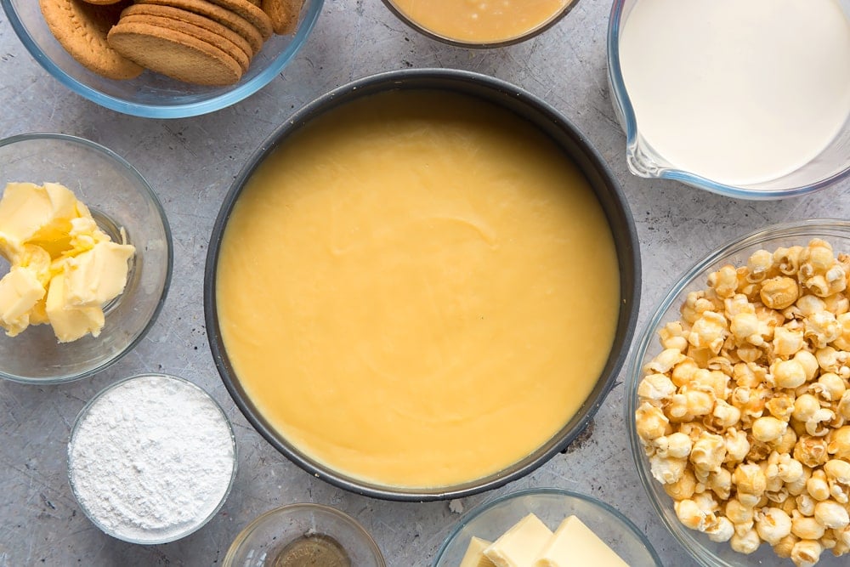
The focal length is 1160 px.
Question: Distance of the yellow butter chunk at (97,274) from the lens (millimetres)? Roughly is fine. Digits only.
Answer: 585

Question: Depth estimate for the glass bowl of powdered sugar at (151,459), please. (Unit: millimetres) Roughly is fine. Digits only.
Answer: 607

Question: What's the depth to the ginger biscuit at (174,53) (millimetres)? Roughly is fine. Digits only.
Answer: 576

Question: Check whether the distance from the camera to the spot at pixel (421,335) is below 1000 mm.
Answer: Yep.

